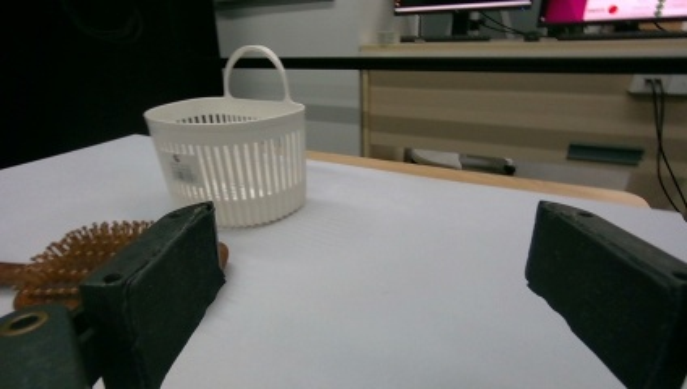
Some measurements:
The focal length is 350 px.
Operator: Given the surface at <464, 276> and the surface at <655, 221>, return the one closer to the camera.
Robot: The surface at <464, 276>.
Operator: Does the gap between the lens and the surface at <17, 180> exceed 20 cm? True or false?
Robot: True.
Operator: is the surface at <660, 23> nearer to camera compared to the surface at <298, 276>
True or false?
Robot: False.
